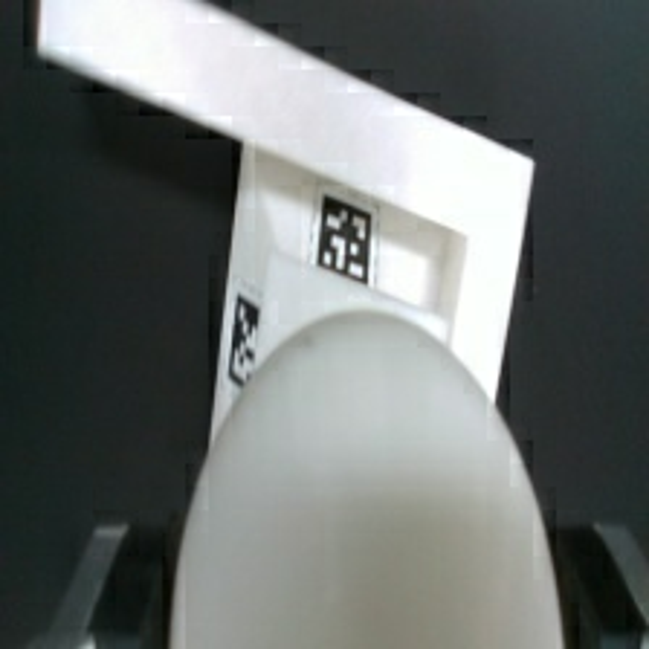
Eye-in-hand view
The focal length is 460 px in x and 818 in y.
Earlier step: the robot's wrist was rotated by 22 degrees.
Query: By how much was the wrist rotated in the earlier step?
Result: The wrist was rotated by 22 degrees.
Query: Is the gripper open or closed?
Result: Open, with its fingers apart
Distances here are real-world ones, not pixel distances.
Query: How far does point (39, 441) sit from point (189, 244)?
Result: ~3.1 inches
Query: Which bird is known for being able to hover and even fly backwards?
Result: The hummingbird
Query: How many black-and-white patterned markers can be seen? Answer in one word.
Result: Two
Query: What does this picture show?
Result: A smooth, white, rounded object sits between two gripper fingers, in front of a white angular structure with black-and-white markers on a dark surface.
Query: what is distance between point (601, 459) and the bulb at (363, 479)
Result: ~7.7 inches
Query: What's the depth to point (601, 459)?
Result: ~8.6 inches
Query: I'm wondering how far point (15, 294) is from point (606, 42).
Result: ~10.0 inches
